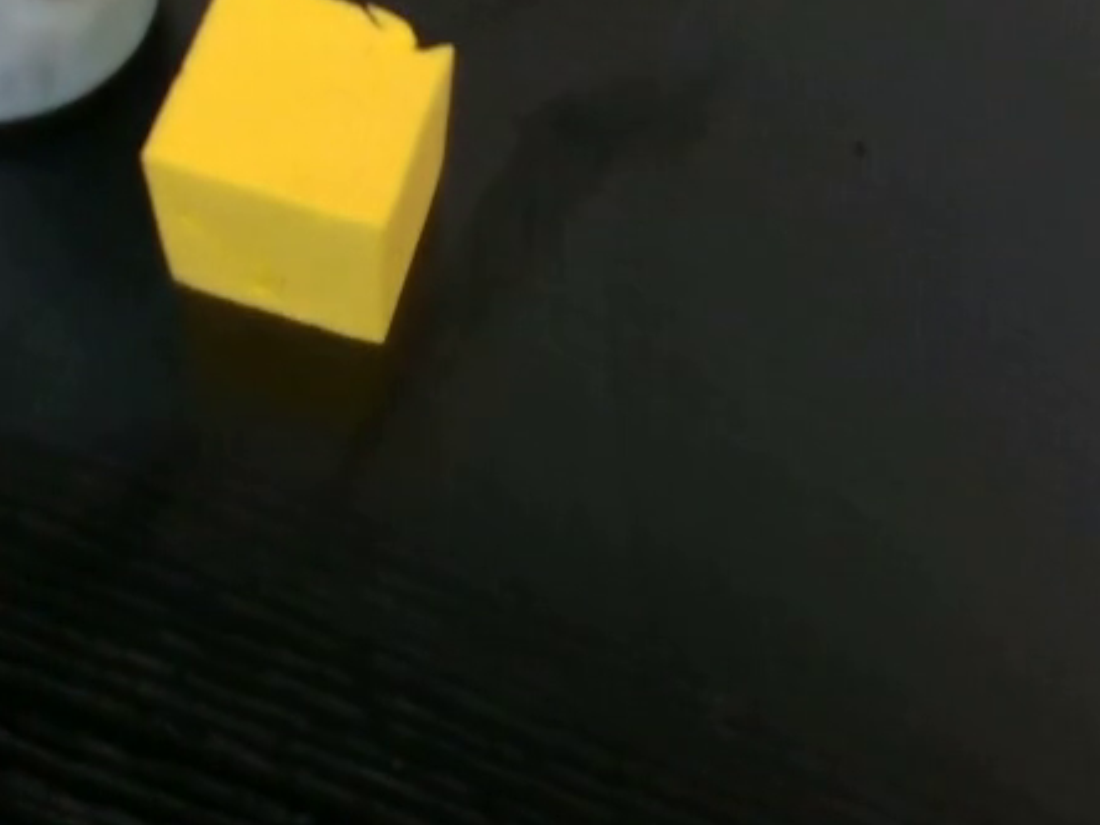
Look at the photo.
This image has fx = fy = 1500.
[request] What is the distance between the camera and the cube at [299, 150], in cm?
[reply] The cube at [299, 150] lies at roughly 22.1 centimeters from the camera.
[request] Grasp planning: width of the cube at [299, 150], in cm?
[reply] The width across the cube at [299, 150] works out to 4.5 centimeters.
